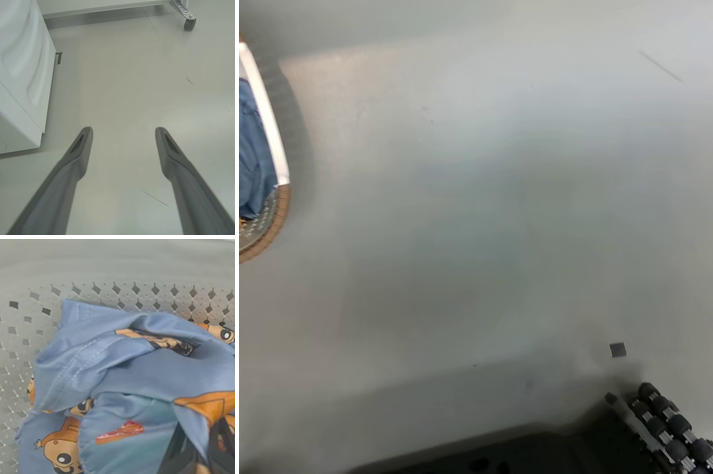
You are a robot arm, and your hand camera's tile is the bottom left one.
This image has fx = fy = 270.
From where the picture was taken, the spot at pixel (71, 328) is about 171 millimeters away.
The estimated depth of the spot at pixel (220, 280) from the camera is 157 millimeters.
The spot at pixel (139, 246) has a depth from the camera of 149 millimeters.
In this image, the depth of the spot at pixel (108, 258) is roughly 159 millimeters.
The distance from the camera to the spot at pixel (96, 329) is 166 millimeters.
